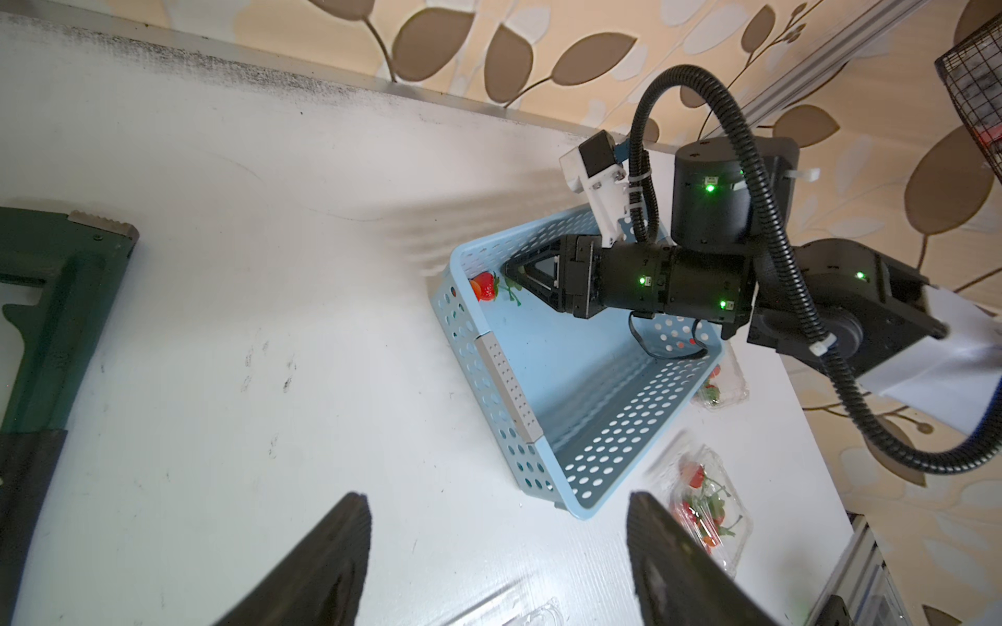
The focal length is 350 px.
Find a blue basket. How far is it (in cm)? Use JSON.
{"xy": [579, 400], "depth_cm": 37.8}
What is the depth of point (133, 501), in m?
0.20
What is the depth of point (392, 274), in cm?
31.6
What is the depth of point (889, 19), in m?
0.52
